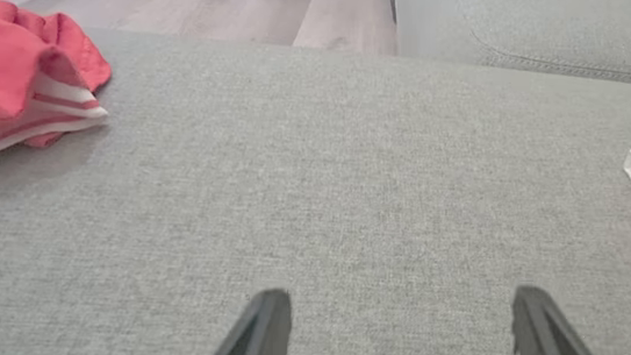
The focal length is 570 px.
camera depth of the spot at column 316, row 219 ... 22 cm.
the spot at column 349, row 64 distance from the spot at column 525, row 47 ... 29 cm.
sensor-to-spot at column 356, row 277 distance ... 19 cm.
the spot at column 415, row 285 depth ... 19 cm.
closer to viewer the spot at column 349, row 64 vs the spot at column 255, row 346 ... The spot at column 255, row 346.
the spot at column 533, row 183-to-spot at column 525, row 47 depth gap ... 34 cm.
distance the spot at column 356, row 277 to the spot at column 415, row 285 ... 2 cm.
